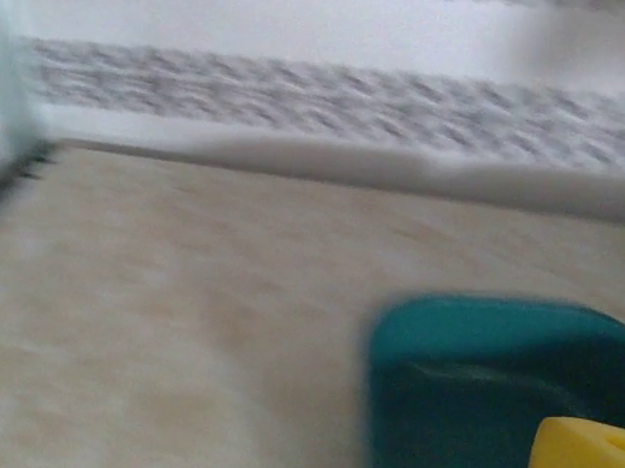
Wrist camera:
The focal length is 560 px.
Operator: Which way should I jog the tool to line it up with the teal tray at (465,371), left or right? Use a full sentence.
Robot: The teal tray at (465,371) is positioned to the gripper's right.
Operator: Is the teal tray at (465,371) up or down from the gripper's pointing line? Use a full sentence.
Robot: In the gripper's frame, the vertical direction toward the teal tray at (465,371) is down.
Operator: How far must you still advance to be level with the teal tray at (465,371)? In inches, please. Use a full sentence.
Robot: Only counting the approach direction, the teal tray at (465,371) is forward of the fingertip plane by 8.3 inches.
